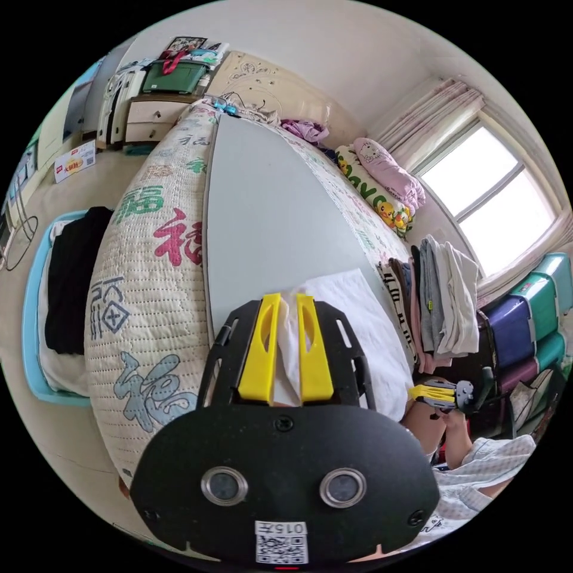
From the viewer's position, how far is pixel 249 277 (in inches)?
8.66

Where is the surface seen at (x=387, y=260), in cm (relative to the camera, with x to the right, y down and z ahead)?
(43.2, -13.8, 65.1)

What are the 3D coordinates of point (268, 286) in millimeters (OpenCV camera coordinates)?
(-27, -7, 229)

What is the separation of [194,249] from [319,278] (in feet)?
0.692

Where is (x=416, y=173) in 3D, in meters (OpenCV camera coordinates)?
(1.565, -1.442, 1.351)

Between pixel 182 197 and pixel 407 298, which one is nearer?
pixel 182 197

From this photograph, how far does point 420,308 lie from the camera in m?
0.456

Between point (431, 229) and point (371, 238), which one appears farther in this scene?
point (431, 229)

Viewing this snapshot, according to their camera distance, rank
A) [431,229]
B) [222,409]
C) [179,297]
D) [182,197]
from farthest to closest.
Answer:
[431,229] → [182,197] → [179,297] → [222,409]

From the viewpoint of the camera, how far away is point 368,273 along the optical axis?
1.436ft

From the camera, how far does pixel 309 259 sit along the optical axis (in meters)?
0.312

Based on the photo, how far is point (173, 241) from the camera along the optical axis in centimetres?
19.6

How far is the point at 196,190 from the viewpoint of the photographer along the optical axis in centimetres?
26.5

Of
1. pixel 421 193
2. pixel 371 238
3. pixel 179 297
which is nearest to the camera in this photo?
pixel 179 297

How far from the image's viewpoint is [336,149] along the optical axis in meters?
1.316

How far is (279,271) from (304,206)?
0.261m

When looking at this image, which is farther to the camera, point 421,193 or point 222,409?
point 421,193

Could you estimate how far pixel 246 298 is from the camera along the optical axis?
0.202m

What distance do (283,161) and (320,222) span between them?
385mm

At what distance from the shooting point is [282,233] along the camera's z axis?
0.306 meters

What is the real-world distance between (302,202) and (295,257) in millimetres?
231

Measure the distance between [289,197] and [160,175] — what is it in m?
0.317

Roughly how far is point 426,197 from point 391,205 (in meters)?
0.747
